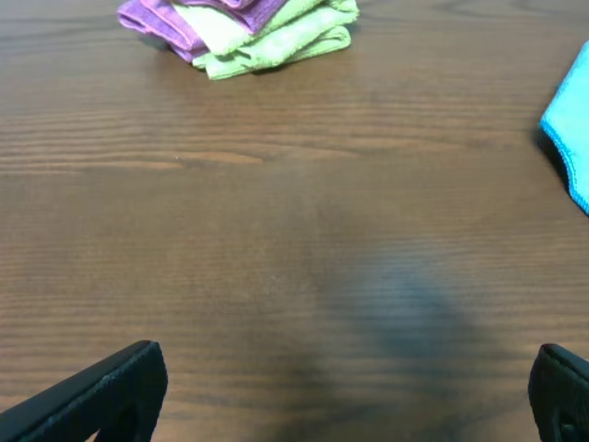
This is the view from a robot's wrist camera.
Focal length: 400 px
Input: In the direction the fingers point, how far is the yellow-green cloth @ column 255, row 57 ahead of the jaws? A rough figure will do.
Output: 33 cm
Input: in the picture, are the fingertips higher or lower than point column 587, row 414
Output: Higher
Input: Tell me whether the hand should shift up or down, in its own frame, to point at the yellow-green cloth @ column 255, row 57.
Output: Up
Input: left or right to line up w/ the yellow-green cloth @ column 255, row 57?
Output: Left
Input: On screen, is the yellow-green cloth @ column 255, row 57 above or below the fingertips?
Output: Above
